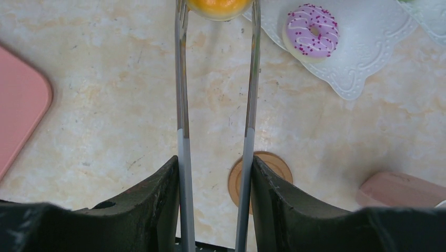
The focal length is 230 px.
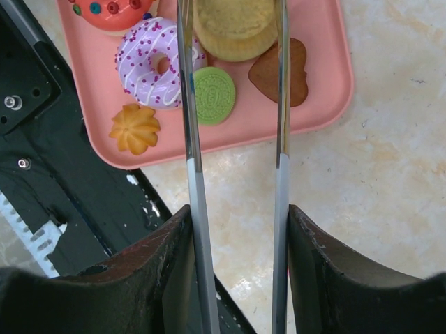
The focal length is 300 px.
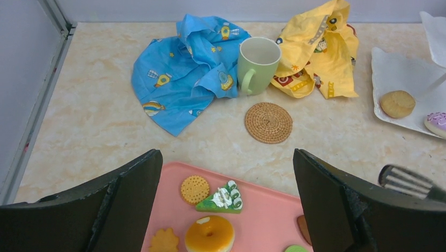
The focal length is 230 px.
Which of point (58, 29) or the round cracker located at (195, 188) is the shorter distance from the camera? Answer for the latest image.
The round cracker located at (195, 188).

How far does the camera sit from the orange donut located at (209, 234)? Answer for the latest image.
0.321 meters.

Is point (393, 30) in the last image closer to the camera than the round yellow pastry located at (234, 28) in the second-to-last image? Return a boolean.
False

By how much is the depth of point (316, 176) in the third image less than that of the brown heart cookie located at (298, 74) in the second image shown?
0.118 meters.

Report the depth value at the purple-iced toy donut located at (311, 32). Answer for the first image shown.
0.259 meters.

